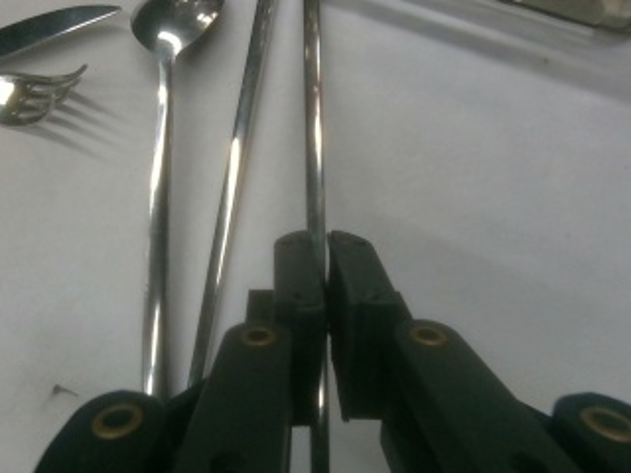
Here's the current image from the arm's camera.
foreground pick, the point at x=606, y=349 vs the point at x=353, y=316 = The point at x=353, y=316
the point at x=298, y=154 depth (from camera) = 15.2 cm
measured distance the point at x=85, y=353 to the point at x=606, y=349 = 16.0 cm
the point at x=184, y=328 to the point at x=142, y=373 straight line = 1.9 cm
